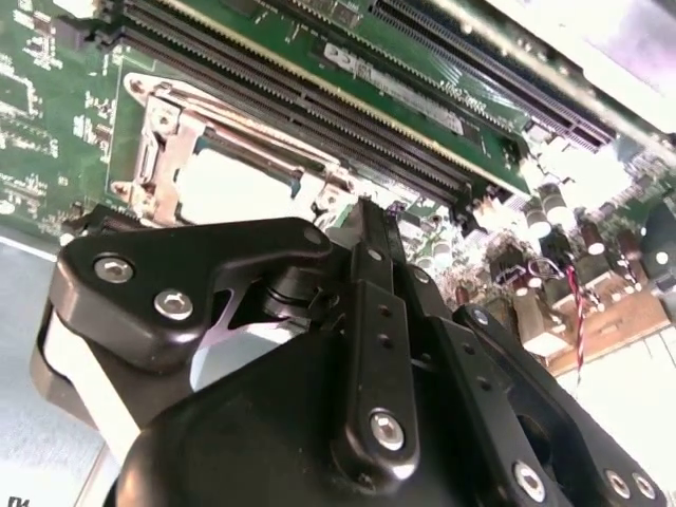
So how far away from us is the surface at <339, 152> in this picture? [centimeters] Approximately 15.8 cm.
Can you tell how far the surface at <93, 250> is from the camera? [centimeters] Approximately 7.4 cm.
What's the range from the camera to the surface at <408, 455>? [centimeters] Approximately 6.1 cm.
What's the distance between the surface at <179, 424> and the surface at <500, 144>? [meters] Approximately 0.126 m.
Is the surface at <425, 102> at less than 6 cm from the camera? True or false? False.
